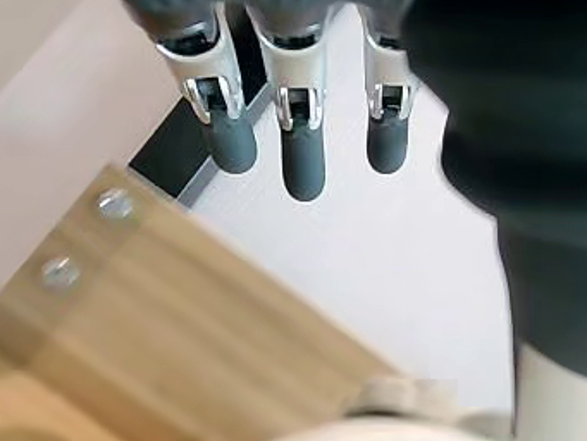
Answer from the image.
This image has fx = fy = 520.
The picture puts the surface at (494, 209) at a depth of 2.3 in.
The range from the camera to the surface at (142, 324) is 5.7 in.
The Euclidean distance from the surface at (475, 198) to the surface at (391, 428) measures 3.7 in.
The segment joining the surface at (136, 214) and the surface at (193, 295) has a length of 1.1 in.
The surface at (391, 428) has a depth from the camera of 5.3 in.
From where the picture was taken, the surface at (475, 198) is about 2.4 in away.
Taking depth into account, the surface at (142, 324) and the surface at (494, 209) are 4.4 in apart.
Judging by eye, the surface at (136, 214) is 6.0 in from the camera.
